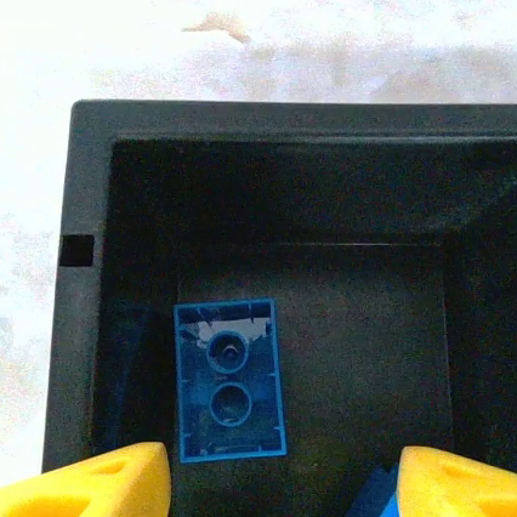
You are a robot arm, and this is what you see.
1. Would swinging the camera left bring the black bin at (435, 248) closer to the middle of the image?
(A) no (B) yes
A
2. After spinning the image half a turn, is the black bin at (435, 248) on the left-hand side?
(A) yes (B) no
A
